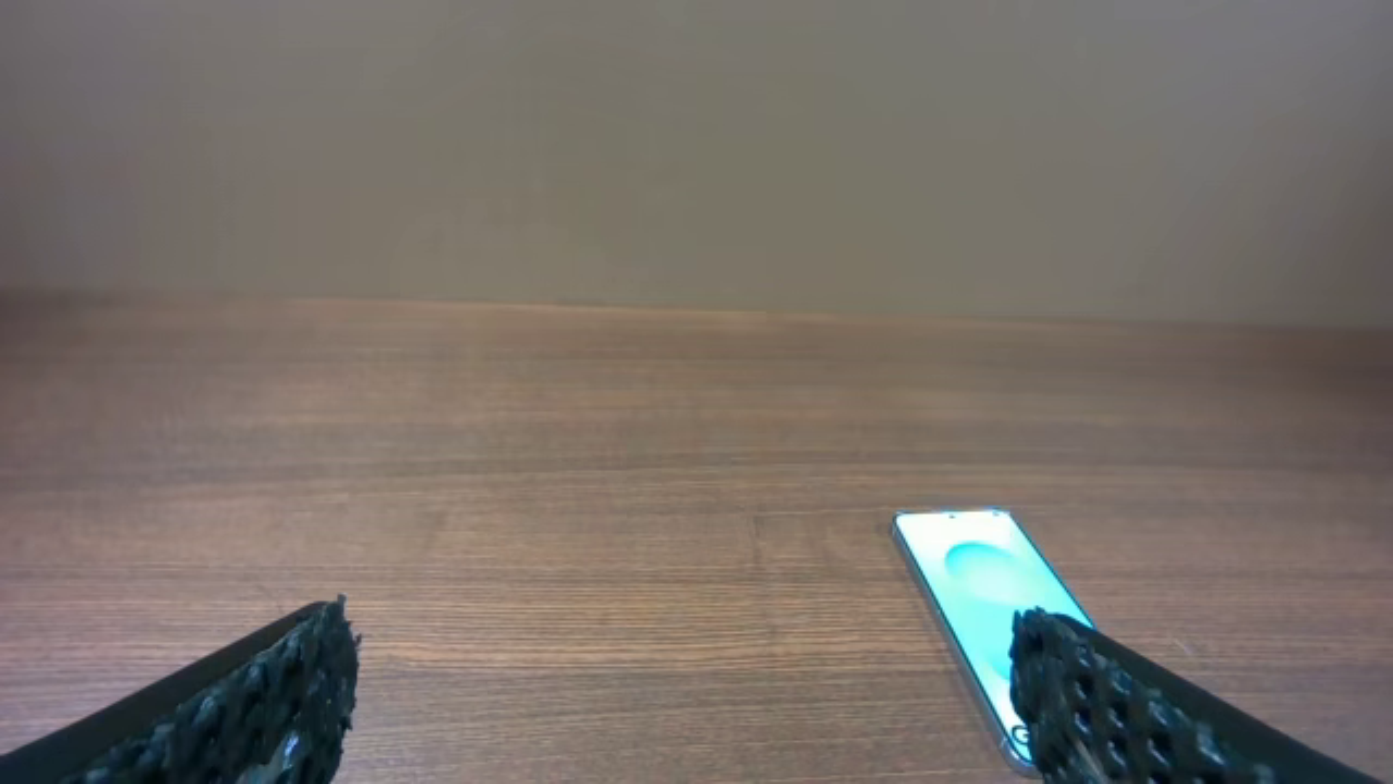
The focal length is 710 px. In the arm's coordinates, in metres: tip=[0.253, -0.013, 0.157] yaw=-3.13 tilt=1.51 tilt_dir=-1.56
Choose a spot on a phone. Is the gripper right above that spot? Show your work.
Phone: pixel (984, 573)
Going straight down, the gripper lands: below the image
Offset right in the image ≈ 0.153 m
Offset up in the image ≈ 0.194 m
Image right, in the arm's axes = (cos(yaw), sin(yaw)) = (cos(-3.13), sin(-3.13)) = (-1.000, -0.012)
Image up, in the arm's axes = (-sin(yaw), cos(yaw)) = (0.012, -1.000)
Move = offset right * image right + offset up * image up = 0.153 * (-1.000, -0.012) + 0.194 * (0.012, -1.000) = (-0.151, -0.196) m
Goal = tip + move = (0.253, -0.013) + (-0.151, -0.196) = (0.102, -0.209) m
Length of the move = sqrt((-0.151)^2 + (-0.196)^2) = 0.247 m
Lined up (within 0.02 m)? 0.247 >= 0.02, so no
